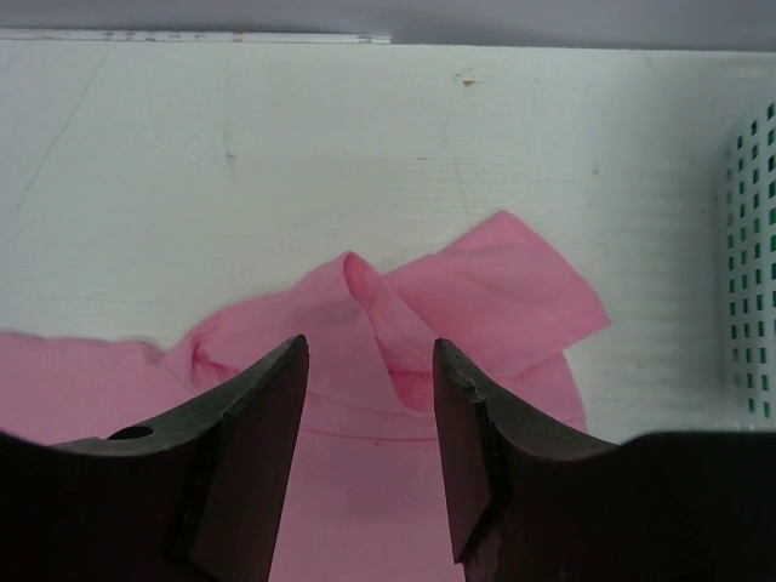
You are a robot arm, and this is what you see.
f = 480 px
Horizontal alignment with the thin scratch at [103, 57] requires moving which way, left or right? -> left
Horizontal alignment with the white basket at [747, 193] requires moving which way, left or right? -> right
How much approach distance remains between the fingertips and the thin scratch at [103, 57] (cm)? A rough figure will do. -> around 19 cm
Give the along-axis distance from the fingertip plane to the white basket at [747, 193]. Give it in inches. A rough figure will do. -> around 3 in
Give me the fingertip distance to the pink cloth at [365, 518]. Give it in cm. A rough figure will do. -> around 12 cm
